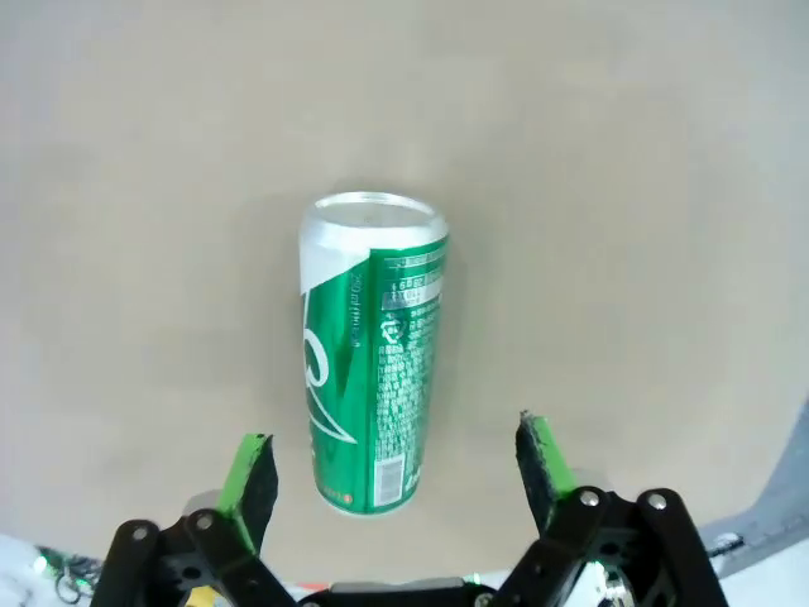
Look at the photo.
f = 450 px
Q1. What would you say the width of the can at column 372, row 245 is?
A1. I'd estimate 0.049 m.

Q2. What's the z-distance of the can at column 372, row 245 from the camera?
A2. It's 0.141 m away.

